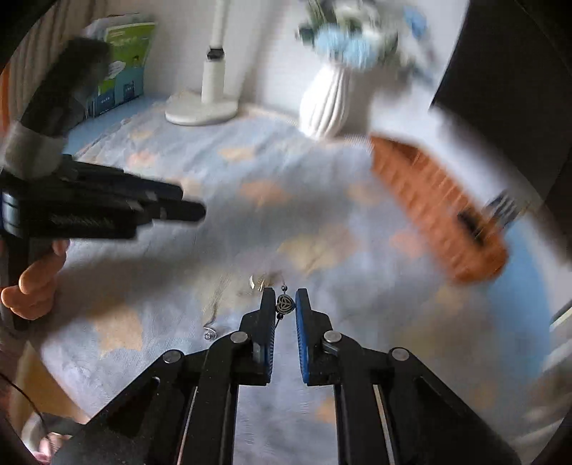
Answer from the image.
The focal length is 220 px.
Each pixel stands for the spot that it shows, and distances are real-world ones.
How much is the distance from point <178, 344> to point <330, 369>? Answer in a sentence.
It comes to 123 mm.
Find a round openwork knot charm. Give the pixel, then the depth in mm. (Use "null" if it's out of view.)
<284, 304>, 123 mm
